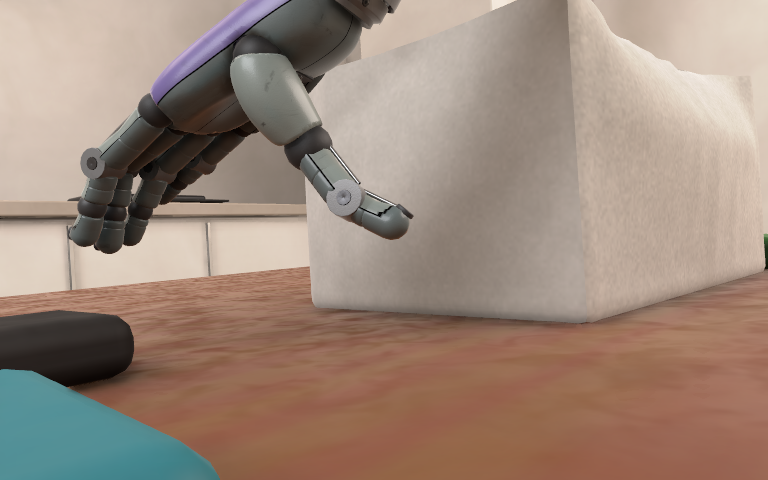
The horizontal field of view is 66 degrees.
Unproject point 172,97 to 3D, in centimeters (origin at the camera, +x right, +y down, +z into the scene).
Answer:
(-9.8, -6.6, 27.2)

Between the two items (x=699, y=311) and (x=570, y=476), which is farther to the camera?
(x=699, y=311)

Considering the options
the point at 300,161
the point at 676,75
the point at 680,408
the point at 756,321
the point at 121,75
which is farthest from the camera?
the point at 121,75

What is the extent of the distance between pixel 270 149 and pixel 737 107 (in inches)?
107.01

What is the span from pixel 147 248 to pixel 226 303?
1024 mm

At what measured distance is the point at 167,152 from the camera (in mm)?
324

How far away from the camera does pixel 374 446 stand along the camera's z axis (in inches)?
6.28

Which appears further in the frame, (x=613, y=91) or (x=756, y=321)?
(x=613, y=91)

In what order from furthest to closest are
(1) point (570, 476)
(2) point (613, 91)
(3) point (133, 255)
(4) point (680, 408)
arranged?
(3) point (133, 255), (2) point (613, 91), (4) point (680, 408), (1) point (570, 476)

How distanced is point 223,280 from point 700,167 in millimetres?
883

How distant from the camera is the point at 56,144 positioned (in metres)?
2.266

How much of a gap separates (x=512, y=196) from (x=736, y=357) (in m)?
0.166

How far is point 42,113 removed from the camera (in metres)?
2.232

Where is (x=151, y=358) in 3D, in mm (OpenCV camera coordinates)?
(-126, 64, 319)

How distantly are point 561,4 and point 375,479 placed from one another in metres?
0.301

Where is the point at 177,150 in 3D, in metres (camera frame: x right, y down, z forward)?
(-0.113, -0.049, 0.323)

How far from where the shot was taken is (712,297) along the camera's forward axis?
42.5 cm

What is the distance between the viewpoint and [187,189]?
8.857 feet

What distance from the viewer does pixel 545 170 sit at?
355 millimetres

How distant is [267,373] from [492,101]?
22.8 centimetres

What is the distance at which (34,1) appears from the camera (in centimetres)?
223.0

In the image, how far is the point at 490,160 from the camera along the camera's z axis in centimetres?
38.1

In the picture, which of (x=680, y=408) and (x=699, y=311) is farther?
(x=699, y=311)
